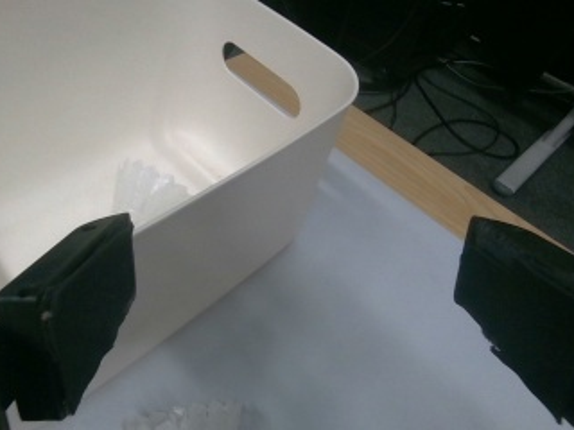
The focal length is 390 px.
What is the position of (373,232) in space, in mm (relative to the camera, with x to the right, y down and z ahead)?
(74, 15, 343)

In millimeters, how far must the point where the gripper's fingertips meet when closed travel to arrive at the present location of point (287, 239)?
181

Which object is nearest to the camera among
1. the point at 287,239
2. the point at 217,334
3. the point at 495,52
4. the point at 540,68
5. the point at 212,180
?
the point at 217,334

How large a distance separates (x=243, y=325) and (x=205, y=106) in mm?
183

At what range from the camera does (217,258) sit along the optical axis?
0.693 feet

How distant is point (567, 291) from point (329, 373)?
0.219m

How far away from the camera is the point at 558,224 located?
4.307 ft

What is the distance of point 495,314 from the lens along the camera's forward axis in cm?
8.4

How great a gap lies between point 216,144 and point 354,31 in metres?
1.261

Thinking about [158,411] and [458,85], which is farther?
[458,85]

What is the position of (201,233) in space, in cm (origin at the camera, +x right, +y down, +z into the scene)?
(-3.8, 0.8, 17.2)

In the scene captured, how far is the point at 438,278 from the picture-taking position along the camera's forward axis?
326mm

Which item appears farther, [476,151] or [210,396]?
[476,151]

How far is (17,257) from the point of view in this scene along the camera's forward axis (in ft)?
0.879

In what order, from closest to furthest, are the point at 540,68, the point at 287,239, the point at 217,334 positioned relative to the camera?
the point at 217,334 < the point at 287,239 < the point at 540,68

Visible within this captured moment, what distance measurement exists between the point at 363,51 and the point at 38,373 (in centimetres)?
155.2

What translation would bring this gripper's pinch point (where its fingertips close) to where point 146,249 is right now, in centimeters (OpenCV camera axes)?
(-5.4, 0.7, 3.3)

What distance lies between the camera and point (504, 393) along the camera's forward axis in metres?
0.280

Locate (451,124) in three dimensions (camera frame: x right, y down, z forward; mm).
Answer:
(625, -348, 1545)

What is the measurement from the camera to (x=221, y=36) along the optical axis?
0.283 m

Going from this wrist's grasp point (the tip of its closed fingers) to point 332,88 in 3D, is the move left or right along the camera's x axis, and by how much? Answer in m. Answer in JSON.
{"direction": "right", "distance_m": 0.027}

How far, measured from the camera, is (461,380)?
279 millimetres

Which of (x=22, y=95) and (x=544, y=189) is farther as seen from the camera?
(x=544, y=189)

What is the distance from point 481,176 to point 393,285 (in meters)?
1.243

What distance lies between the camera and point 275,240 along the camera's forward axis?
10.62 inches

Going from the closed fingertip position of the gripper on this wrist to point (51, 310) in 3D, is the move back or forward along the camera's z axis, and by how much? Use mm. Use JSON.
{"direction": "back", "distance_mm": 55}

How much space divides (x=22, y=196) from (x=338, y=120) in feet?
0.825
